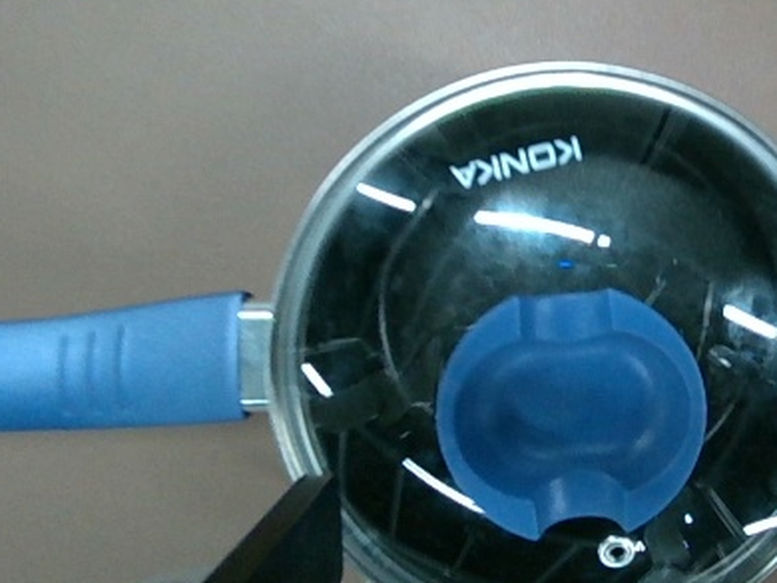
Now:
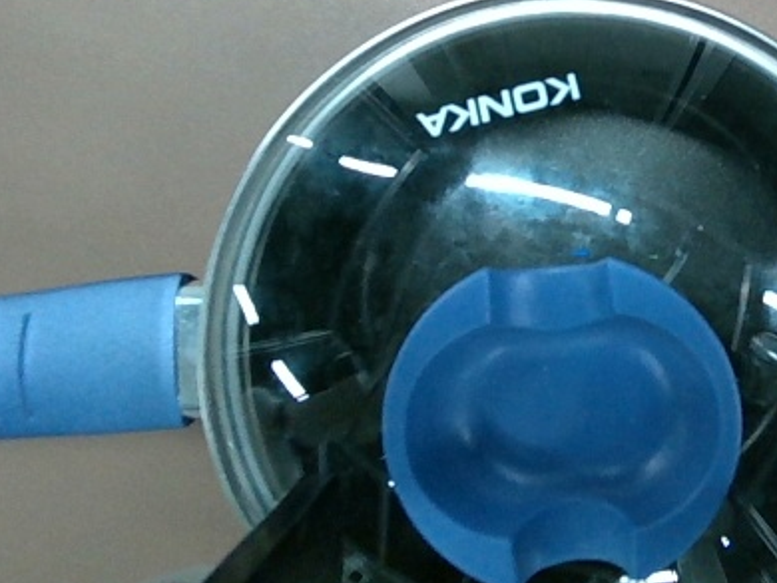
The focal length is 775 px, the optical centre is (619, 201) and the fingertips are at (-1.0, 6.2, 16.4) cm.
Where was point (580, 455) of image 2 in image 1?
[584, 437]
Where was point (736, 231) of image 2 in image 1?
[703, 261]
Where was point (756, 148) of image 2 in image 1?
[721, 188]
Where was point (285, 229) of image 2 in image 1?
[340, 259]
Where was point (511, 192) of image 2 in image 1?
[526, 231]
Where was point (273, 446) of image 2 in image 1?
[314, 431]
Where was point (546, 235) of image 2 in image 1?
[555, 266]
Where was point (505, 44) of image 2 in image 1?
[521, 112]
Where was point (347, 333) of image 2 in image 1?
[374, 339]
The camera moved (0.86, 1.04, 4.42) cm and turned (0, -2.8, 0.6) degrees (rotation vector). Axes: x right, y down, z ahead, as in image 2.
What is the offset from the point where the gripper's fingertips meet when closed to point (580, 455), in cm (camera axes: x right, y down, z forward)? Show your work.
Match in image 1: (584, 437)
Lens distortion: small
Corrected for the turn = (584, 437) rotated by (0, 2.8, -0.6) degrees = (624, 437)
Disparity in x = 624 - 580 = 44 px
Pixels from centre = 624 - 619 = 5 px
Depth = (focal length × move right - pixels from centre × move ahead) / disparity = (775 × 0.86 - 5 × 4.42) / 44 = (666.5 - 22.1) / 44 = 644.4 / 44 = 14.6 cm
Right of the camera = (x - centre x) × depth / focal length = (580 - 619) × 14.6 / 775 = -0.7 cm
Down from the camera = (y - centre y) × depth / focal length = (455 - 201) × 14.6 / 775 = 4.8 cm
Offset = (right, down, depth) - fingertips = (-0.7, 4.8, 14.6) - (-1.0, 6.2, 16.4) = (0.3, -1.4, -1.8) cm
Between the fingers? maybe
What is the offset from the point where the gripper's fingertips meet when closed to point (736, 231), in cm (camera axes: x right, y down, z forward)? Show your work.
Match in image 1: (703, 261)
Lens distortion: small
Corrected for the turn = (703, 261) rotated by (0, 2.8, -0.6) degrees = (742, 260)
Disparity in y = 260 - 231 = 29 px
Pixels from centre = 260 - 201 = 59 px
Depth = (focal length × move down - pixels from centre × move ahead) / disparity = (775 × 1.04 - 59 × 4.42) / 29 = (806 - 260.78) / 29 = 545.22 / 29 = 18.8 cm
Right of the camera = (x - centre x) × depth / focal length = (736 - 619) × 18.8 / 775 = 2.8 cm
Down from the camera = (y - centre y) × depth / focal length = (231 - 201) × 18.8 / 775 = 0.7 cm
Offset = (right, down, depth) - fingertips = (2.8, 0.7, 18.8) - (-1.0, 6.2, 16.4) = (3.8, -5.5, 2.4) cm
Between the fingers? no
